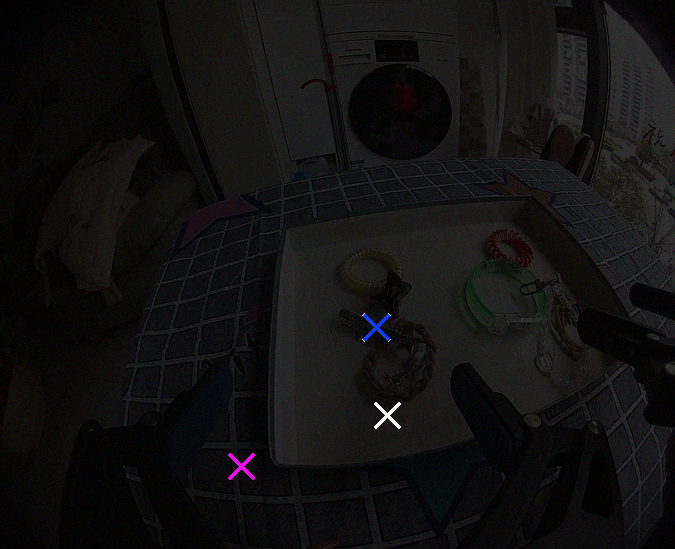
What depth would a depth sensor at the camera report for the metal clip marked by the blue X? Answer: Looks like 18.1 cm.
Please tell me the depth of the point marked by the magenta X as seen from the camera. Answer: Close to 13.7 cm.
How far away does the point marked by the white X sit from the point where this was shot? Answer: It's about 15.0 cm away.
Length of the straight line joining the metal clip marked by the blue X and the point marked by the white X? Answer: My estimate is 6.1 cm.
